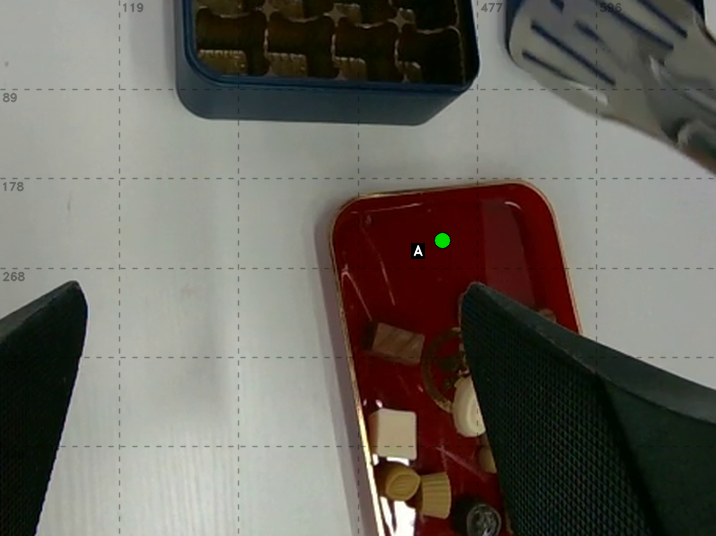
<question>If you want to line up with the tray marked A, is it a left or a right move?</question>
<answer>right</answer>
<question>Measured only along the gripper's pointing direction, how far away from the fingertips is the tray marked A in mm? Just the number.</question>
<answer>174</answer>
